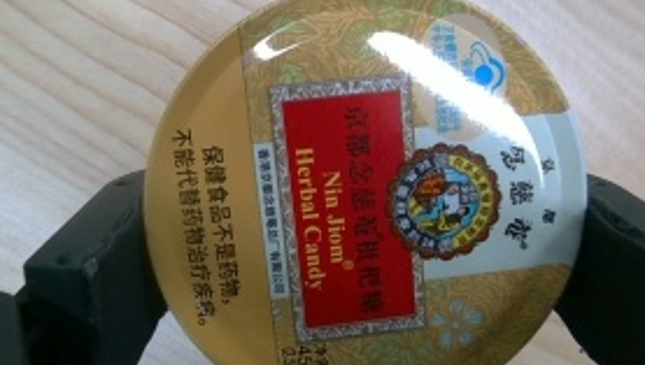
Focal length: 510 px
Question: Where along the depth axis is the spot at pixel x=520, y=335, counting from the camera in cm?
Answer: About 7.4 centimeters

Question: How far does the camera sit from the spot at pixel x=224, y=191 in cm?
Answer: About 6.6 centimeters

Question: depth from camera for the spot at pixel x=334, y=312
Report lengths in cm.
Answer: About 7.0 centimeters

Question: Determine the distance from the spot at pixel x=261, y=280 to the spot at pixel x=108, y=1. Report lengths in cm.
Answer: About 10.2 centimeters

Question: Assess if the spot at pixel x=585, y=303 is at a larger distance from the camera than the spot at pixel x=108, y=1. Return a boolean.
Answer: False

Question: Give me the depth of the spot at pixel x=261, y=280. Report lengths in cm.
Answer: About 6.8 centimeters

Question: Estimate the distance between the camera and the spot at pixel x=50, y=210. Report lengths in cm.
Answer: About 14.5 centimeters

